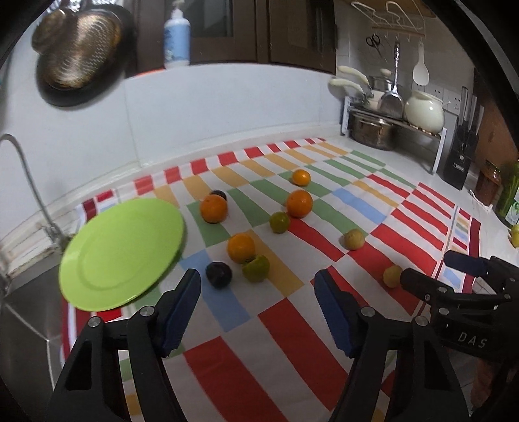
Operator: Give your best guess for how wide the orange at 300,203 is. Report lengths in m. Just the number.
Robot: 0.038
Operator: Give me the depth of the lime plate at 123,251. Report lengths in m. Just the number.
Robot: 0.237
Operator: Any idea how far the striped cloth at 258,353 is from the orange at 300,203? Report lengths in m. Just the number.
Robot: 0.200
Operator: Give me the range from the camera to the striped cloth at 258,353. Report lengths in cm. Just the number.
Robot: 14.6
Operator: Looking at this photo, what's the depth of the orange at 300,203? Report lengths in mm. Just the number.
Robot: 275
